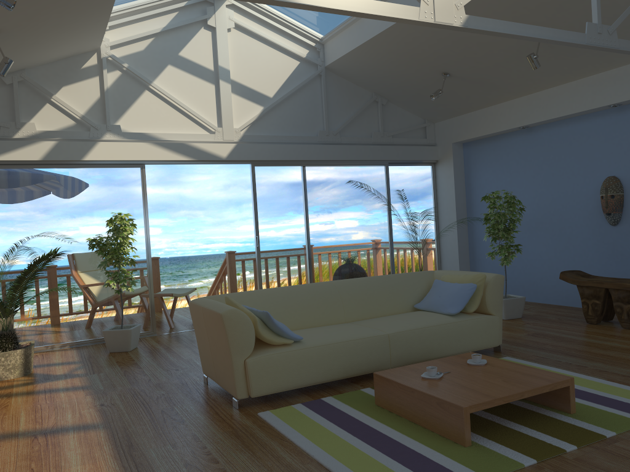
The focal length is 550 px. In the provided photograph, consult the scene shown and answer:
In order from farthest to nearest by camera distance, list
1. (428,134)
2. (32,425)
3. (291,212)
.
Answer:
1. (428,134)
2. (291,212)
3. (32,425)

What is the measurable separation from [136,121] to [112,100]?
341 mm

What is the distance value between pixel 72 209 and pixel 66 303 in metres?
1.01

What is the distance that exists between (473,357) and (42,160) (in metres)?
4.74

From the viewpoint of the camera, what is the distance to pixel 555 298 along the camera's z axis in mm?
6624

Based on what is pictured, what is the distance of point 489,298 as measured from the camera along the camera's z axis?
4.42 m

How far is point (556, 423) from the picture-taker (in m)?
2.88

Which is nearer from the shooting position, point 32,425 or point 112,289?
point 32,425

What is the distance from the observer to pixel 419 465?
8.17 feet

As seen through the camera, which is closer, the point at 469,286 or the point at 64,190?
the point at 469,286

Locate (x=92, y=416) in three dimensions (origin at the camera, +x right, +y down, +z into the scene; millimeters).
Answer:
(-1434, 1164, 3518)

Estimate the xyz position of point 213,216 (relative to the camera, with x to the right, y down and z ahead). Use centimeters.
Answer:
(-246, -47, 1318)

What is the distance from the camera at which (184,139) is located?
21.0 ft

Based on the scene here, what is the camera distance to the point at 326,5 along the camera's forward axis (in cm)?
278

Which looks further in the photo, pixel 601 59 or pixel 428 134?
pixel 428 134

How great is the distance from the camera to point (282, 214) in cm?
699

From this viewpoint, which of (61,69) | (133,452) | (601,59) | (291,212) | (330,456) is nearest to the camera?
(330,456)

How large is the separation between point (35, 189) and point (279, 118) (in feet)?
9.71

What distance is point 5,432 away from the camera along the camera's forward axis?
3.32 m

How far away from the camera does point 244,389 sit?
348 cm

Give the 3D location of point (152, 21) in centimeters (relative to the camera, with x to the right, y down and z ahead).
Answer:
(-187, -248, 631)

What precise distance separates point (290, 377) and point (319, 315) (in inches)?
35.3

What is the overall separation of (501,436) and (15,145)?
5258 millimetres
